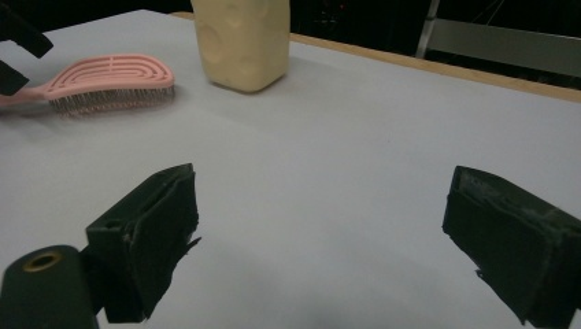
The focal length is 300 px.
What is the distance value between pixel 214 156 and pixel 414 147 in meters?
0.171

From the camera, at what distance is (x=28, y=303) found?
0.049m

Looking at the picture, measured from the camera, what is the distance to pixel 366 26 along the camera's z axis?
1.719 m

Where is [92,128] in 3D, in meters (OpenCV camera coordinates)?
(-0.185, -0.034, 0.277)

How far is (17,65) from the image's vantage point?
390 mm

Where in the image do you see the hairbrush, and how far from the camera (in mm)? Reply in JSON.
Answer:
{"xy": [110, 82], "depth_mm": 278}

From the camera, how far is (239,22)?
0.910ft

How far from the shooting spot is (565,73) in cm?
128.3

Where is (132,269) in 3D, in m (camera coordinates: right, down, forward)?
(-0.032, 0.021, 0.060)

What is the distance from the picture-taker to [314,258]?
0.175 metres

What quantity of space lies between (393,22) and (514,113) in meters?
1.499

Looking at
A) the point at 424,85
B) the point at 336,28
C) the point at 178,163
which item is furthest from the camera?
the point at 336,28

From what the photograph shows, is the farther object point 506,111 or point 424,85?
point 424,85

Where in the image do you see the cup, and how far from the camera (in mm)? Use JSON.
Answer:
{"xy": [240, 41], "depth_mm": 289}

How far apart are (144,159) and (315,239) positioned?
0.510 ft

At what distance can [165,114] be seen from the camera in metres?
0.297

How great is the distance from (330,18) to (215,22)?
168.2 centimetres

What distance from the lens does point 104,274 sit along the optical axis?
0.061 metres

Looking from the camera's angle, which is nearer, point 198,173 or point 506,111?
point 198,173
